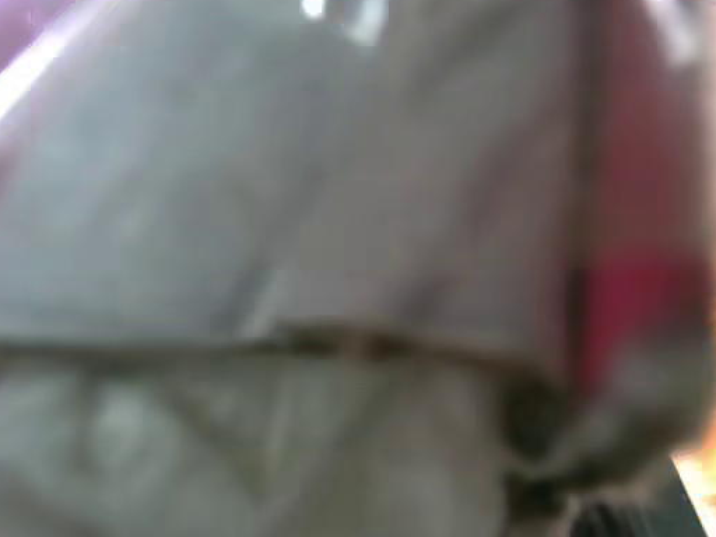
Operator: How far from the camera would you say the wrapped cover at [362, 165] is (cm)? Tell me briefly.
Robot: From where the picture was taken, the wrapped cover at [362, 165] is about 9.5 cm away.
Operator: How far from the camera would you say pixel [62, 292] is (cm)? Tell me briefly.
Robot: From where the picture was taken, pixel [62, 292] is about 6.5 cm away.
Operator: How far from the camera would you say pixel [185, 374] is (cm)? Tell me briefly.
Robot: From where the picture was taken, pixel [185, 374] is about 8.1 cm away.
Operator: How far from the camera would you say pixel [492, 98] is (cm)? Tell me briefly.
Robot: From where the picture was taken, pixel [492, 98] is about 6.7 cm away.
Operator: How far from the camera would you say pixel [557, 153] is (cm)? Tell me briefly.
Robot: From where the picture was taken, pixel [557, 153] is about 6.7 cm away.
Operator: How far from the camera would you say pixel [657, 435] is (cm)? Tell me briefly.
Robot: From where the picture was taken, pixel [657, 435] is about 6.9 cm away.
